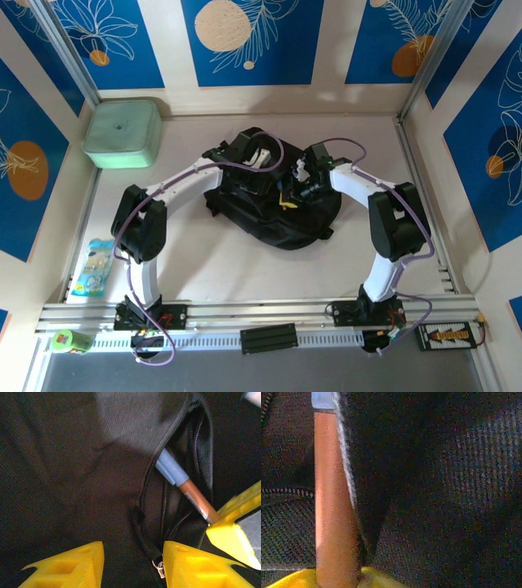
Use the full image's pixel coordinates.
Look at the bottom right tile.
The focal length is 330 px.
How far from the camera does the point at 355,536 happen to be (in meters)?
0.077

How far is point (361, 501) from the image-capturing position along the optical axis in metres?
0.072

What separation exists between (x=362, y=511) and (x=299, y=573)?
27mm

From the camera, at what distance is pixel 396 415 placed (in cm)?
7.1

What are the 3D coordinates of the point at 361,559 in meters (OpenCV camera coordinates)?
(-0.008, 0.017, 0.084)

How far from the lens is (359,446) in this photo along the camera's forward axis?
0.065 meters

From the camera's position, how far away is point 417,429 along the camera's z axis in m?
0.081

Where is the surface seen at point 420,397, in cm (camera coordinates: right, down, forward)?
(0.6, -2.1, 7.5)

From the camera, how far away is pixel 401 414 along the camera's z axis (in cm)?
7.2

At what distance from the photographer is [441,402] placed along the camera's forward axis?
8.2 cm

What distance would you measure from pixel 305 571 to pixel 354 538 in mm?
21

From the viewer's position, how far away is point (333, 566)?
7.7cm
